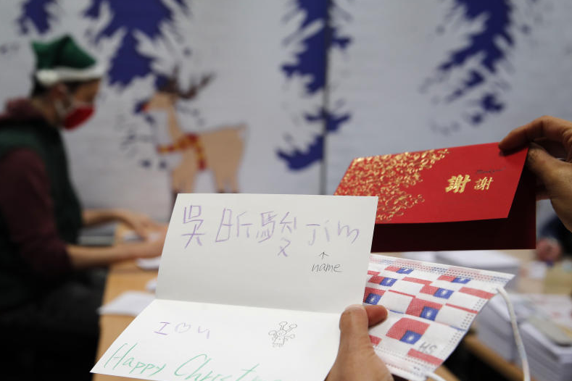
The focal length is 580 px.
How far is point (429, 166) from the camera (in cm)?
48.1
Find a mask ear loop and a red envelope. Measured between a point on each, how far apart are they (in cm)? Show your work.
Mask ear loop: pixel (523, 367), depth ≈ 39.9 cm
Red envelope: pixel (448, 199), depth ≈ 45.2 cm
Offset across the image ≈ 12.3 cm
Depth offset = 45.2 - 39.9 = 5.3 cm
Distance = √(offset across the image² + depth offset²) = √(12.3² + 5.3²) = 13.4 cm
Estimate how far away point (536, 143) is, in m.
0.487
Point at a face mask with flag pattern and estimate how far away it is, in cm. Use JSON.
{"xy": [432, 316], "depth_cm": 40.2}
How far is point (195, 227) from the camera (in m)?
0.457
